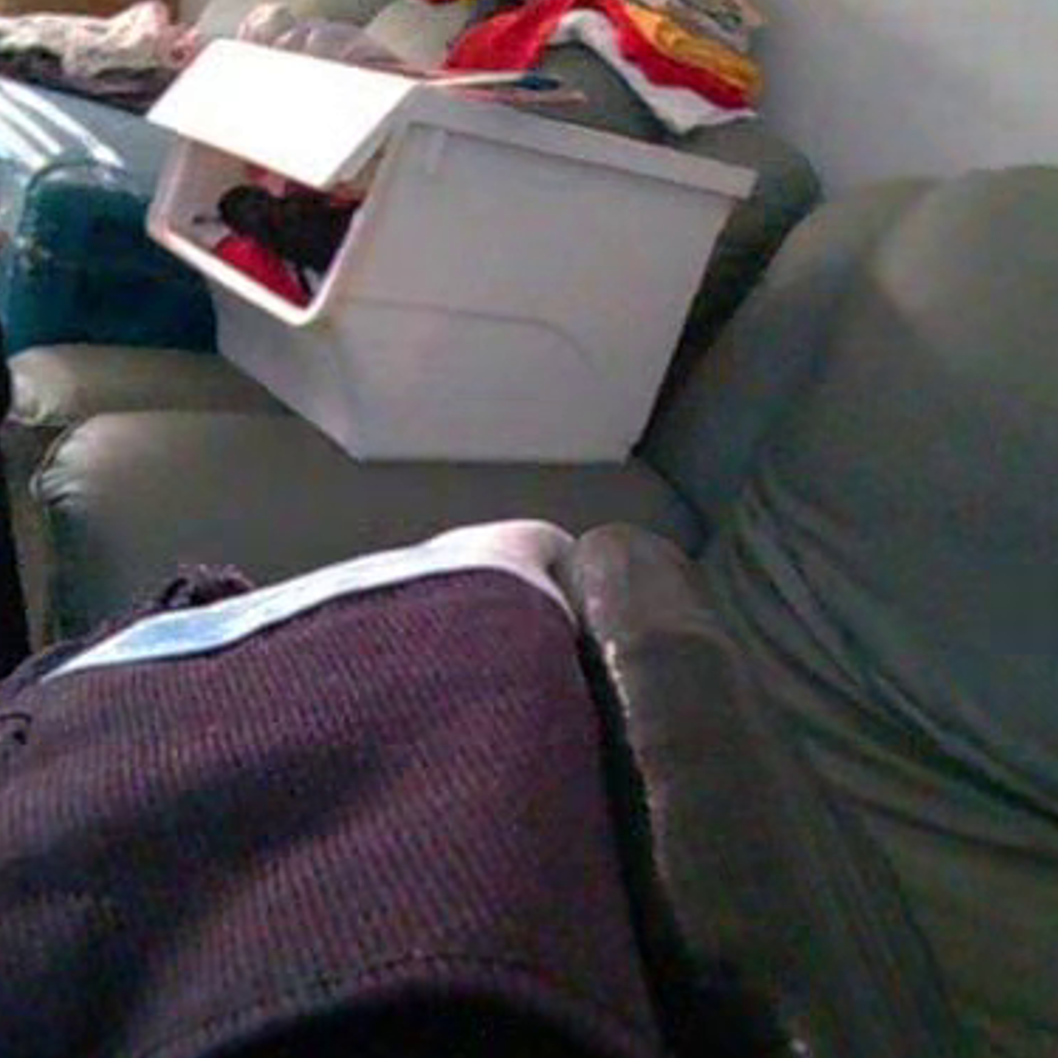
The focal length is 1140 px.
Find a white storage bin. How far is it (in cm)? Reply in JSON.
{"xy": [495, 314], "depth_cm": 84.0}
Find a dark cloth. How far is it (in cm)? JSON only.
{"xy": [162, 870], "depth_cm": 6.3}
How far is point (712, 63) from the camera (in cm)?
109.3
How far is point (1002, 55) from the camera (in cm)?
95.1
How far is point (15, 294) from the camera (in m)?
0.974
